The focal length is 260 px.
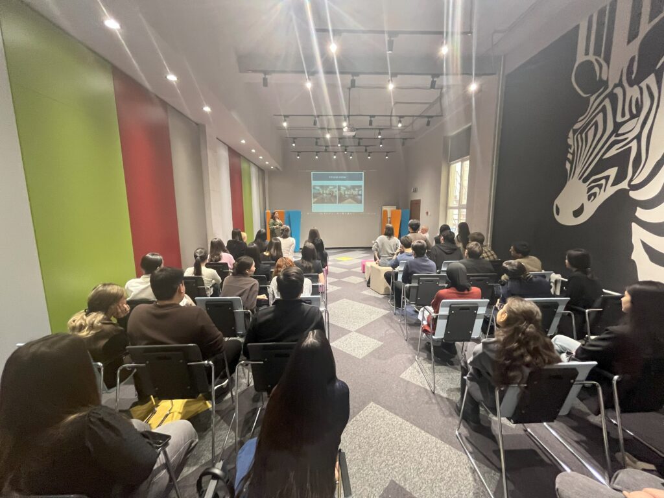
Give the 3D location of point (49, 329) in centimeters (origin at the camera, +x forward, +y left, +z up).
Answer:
(229, 250, -71)

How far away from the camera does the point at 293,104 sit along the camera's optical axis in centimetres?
667

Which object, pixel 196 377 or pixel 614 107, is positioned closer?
pixel 196 377

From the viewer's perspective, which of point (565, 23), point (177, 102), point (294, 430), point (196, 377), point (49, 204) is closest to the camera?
point (294, 430)

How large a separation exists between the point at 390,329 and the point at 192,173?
185 inches

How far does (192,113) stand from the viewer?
473 cm

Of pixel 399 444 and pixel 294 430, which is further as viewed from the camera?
pixel 399 444

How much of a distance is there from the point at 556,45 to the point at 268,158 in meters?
7.23

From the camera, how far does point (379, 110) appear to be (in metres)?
7.18

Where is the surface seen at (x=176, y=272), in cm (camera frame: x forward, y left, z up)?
(175, 105, -16)

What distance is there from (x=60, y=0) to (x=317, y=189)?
913 centimetres

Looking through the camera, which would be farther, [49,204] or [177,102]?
[177,102]

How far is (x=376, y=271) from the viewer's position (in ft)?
17.4

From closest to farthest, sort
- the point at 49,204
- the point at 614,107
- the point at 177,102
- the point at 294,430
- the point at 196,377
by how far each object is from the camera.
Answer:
the point at 294,430 → the point at 196,377 → the point at 49,204 → the point at 614,107 → the point at 177,102

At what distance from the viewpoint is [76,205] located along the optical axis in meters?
2.59

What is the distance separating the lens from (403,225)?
1010 cm

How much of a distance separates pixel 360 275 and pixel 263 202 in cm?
614

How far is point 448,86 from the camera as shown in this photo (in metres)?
5.39

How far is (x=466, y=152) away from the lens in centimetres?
643

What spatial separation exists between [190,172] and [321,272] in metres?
3.34

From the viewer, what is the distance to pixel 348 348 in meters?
3.17

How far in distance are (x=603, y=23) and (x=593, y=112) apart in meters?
0.95

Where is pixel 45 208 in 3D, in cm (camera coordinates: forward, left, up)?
(226, 250, 35)
